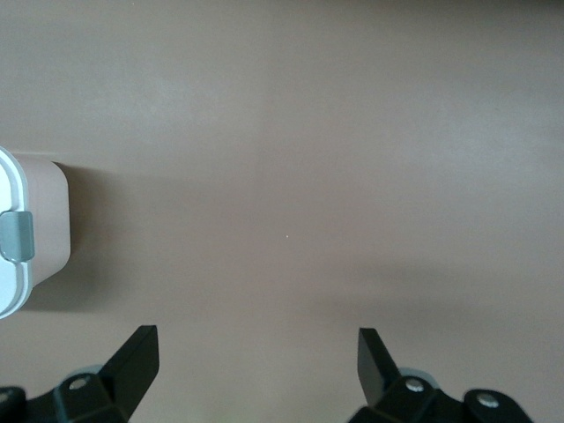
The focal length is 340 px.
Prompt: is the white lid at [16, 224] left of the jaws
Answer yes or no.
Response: yes

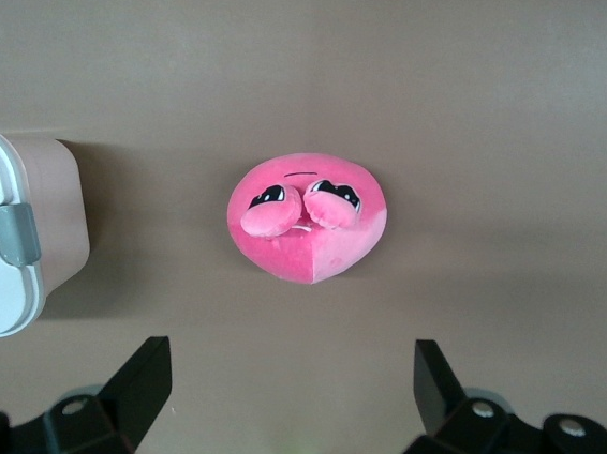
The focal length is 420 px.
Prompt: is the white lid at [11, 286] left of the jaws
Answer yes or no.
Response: yes

